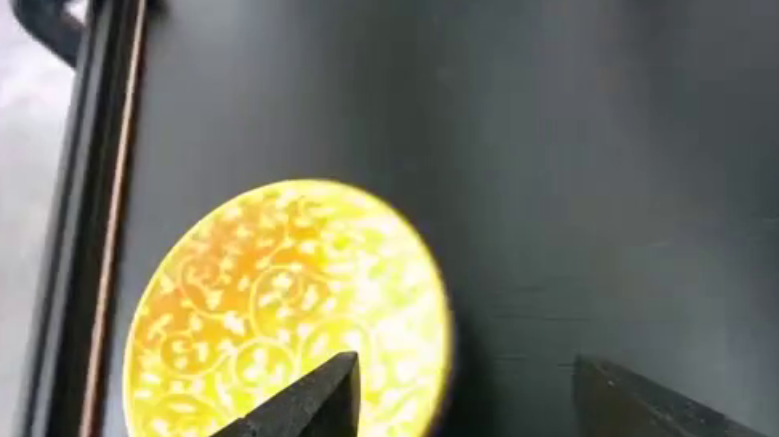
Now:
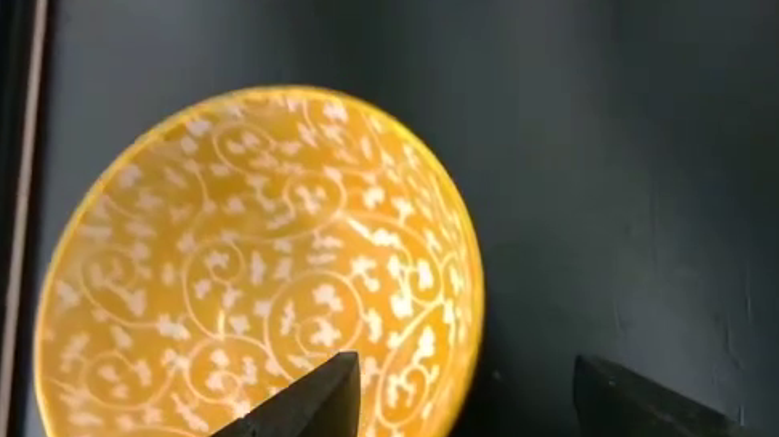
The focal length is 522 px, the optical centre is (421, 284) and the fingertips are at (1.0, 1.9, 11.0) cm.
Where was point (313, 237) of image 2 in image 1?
[357, 289]
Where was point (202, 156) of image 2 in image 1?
[289, 211]
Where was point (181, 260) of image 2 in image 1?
[256, 275]
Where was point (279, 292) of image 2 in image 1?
[319, 323]
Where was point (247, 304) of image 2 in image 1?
[293, 323]
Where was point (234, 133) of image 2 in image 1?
[316, 202]
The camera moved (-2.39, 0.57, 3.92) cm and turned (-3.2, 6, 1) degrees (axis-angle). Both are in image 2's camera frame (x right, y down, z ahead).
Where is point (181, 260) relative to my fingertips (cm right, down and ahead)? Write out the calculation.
In image 1: (256, 275)
Lens distortion: too large to triangulate
Depth ≈ 16.6 cm
Right of the camera = (x − centre x) × depth / focal length = (181 − 421) × 16.6 / 522 = -7.6 cm
Down from the camera = (y − centre y) × depth / focal length = (260 − 284) × 16.6 / 522 = -0.8 cm
Offset = (right, down, depth) − fingertips = (-7.6, -0.8, 16.6) − (1.0, 1.9, 11.0) = (-8.6, -2.7, 5.6) cm
Between the fingers? no
